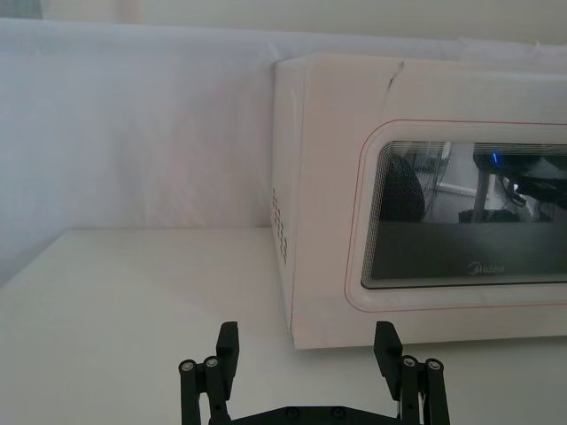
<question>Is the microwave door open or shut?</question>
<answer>The microwave door is shut.</answer>
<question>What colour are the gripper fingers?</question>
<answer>The gripper fingers are black.</answer>
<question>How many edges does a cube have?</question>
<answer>Twelve edges</answer>
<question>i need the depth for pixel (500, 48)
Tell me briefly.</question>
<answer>Around 52.3 cm.</answer>
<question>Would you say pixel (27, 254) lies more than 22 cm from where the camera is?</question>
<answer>Yes.</answer>
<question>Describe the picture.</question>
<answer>A white microwave with a dark window sits on a white surface in front of a white cloth backdrop, with a black two-fingered gripper at the bottom edge.</answer>
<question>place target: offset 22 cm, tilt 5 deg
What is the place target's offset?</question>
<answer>The offset is 22 cm.</answer>
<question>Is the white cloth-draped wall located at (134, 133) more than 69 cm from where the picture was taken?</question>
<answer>No.</answer>
